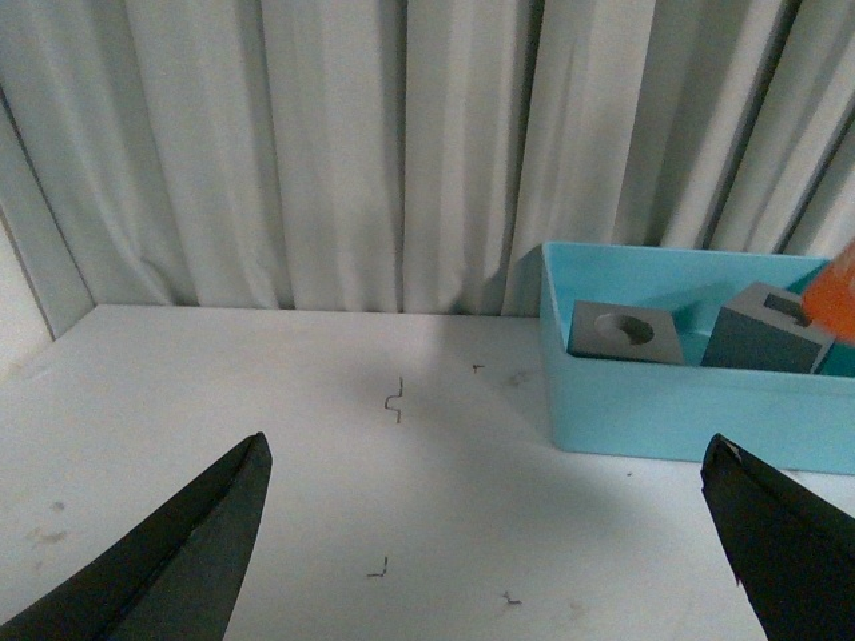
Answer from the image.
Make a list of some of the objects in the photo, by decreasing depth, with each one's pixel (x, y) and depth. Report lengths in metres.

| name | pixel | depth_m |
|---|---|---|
| gray curtain | [352, 155] | 0.552 |
| dark gray block | [766, 326] | 0.487 |
| dark gray block | [599, 330] | 0.484 |

